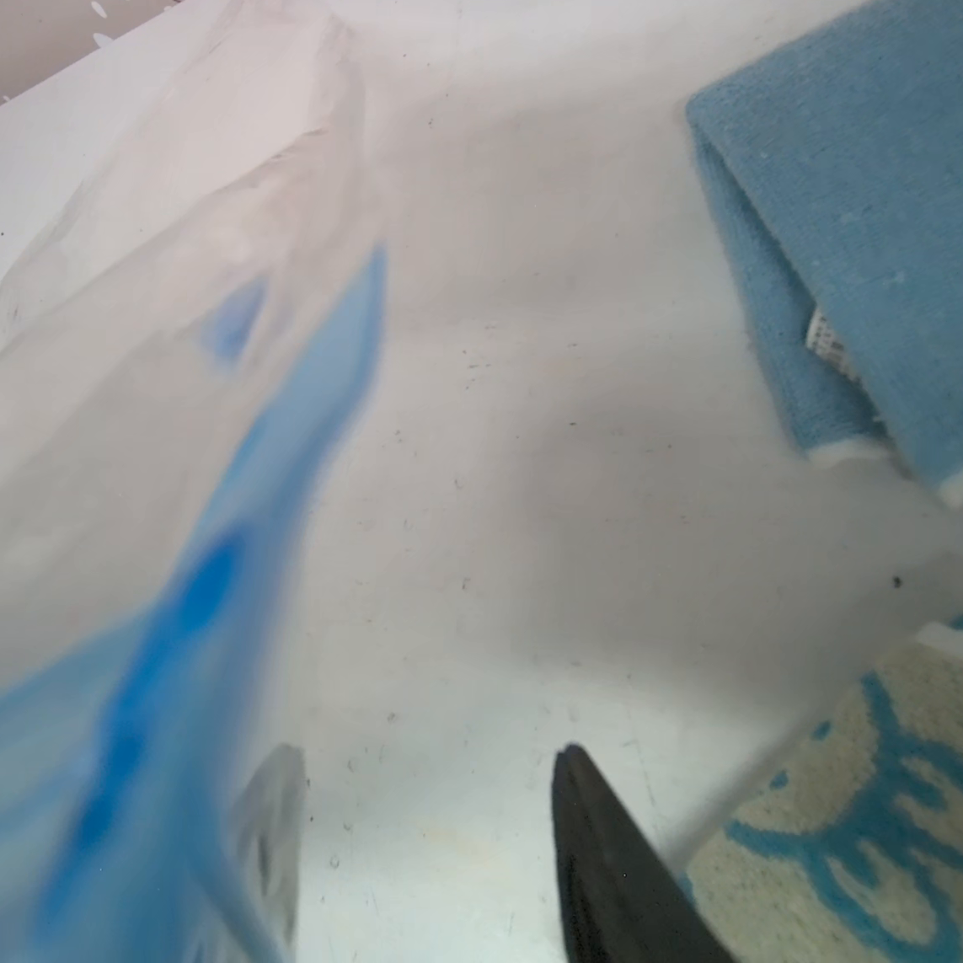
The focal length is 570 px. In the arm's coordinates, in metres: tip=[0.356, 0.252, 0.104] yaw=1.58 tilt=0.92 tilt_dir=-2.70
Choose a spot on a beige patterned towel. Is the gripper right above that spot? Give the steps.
Beige patterned towel: at (916, 826)
Where the gripper would land: (573, 729)
Offset right in the image: about 0.075 m
Offset up in the image: about -0.011 m
Image right, in the arm's axes = (cos(yaw), sin(yaw)) = (cos(1.58), sin(1.58)) = (-0.009, 1.000)
Image up, in the arm's axes = (-sin(yaw), cos(yaw)) = (-1.000, -0.009)
Move = offset right * image right + offset up * image up = 0.075 * (-0.009, 1.000) + (-0.011) * (-1.000, -0.009) = (0.010, 0.075) m
Target = tip + move = (0.356, 0.252) + (0.010, 0.075) = (0.366, 0.327) m
Distance to move = sqrt(0.010^2 + 0.075^2) = 0.076 m
Lined up (within 0.02 m)? 0.076 >= 0.02, so no
